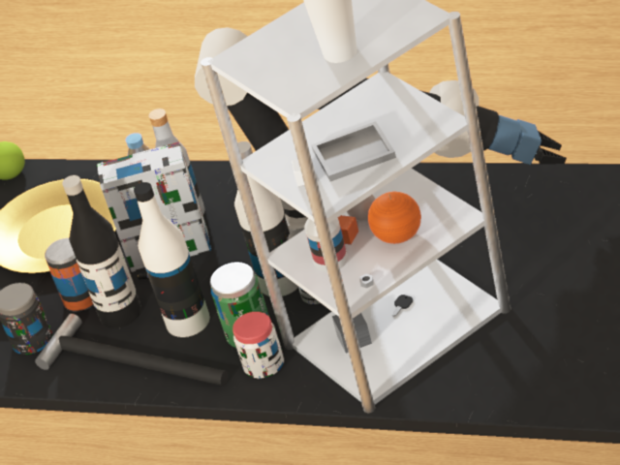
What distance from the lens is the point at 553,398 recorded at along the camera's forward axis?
2698 millimetres

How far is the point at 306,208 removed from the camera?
2.534m

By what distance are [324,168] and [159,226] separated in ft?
1.233

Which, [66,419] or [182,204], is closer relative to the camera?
[182,204]

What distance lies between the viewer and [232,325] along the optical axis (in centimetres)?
287.8

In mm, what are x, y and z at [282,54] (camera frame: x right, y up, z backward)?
(-39, 253, -2497)

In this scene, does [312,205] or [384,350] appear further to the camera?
[384,350]

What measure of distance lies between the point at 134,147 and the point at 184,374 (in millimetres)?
490

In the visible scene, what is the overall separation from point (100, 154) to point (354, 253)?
2354mm

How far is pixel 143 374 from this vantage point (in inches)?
114.93

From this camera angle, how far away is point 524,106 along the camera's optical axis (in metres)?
4.757

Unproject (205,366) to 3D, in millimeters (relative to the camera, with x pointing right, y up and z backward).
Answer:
(-171, -220, -2870)

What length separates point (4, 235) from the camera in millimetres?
3253

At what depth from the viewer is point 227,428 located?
4.078 m

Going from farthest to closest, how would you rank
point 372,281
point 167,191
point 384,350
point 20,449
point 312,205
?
point 20,449, point 167,191, point 384,350, point 372,281, point 312,205

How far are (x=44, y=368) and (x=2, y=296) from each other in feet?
0.461

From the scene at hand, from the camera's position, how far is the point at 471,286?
114.42 inches

